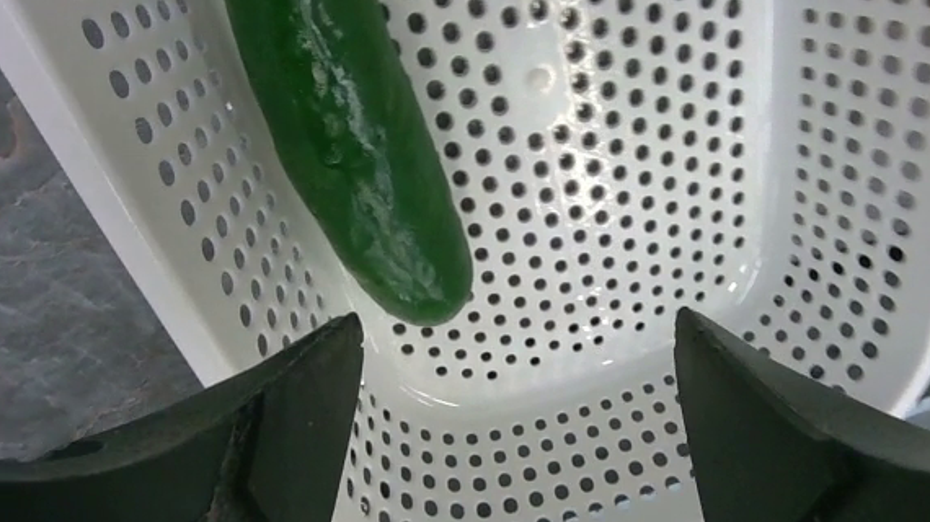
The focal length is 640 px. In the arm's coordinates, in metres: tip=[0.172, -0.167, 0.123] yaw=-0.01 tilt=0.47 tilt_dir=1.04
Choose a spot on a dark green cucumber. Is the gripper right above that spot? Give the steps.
Dark green cucumber: at (330, 84)
Going straight down, the gripper lands at: (449, 171)
Error right in the image ≈ -0.037 m
Error up in the image ≈ 0.045 m
Image right, in the arm's axes = (cos(yaw), sin(yaw)) = (cos(-0.01), sin(-0.01)) = (1.000, -0.010)
Image up, in the arm's axes = (-sin(yaw), cos(yaw)) = (0.010, 1.000)
Move = error right * image right + error up * image up = -0.037 * (1.000, -0.010) + 0.045 * (0.010, 1.000) = (-0.037, 0.045) m
Target = tip + move = (0.172, -0.167) + (-0.037, 0.045) = (0.135, -0.122) m
Length of the move = sqrt((-0.037)^2 + 0.045^2) = 0.058 m
Lined up (within 0.02 m)? 0.058 >= 0.02, so no
